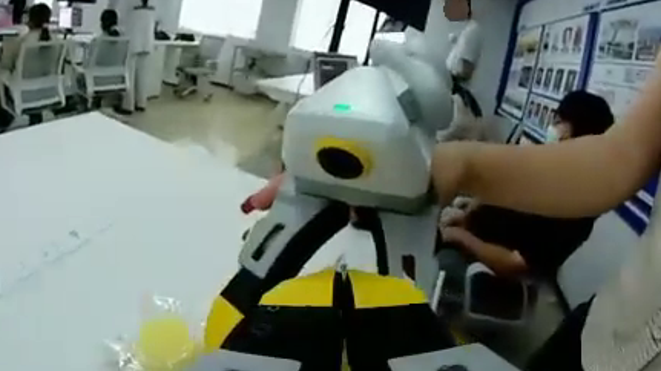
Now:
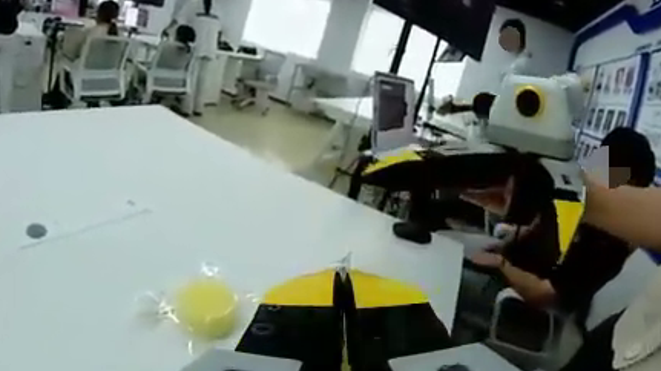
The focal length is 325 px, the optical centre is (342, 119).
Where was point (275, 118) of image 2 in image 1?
[218, 103]
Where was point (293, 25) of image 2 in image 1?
[229, 6]
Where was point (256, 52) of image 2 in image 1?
[194, 38]
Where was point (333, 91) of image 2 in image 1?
[274, 70]
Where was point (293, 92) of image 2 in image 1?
[235, 75]
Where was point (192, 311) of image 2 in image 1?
[153, 356]
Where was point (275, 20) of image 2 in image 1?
[211, 3]
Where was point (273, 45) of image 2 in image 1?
[211, 29]
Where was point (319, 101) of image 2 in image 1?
[261, 83]
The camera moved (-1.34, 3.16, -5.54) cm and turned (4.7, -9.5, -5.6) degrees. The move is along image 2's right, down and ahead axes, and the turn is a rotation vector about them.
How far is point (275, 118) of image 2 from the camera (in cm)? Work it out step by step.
In image 1: (218, 103)
Lens distortion: too large to triangulate
Depth by eye: about 466.2 cm
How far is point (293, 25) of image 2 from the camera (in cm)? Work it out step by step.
In image 1: (229, 6)
Lens distortion: too large to triangulate
Depth by eye: about 549.0 cm
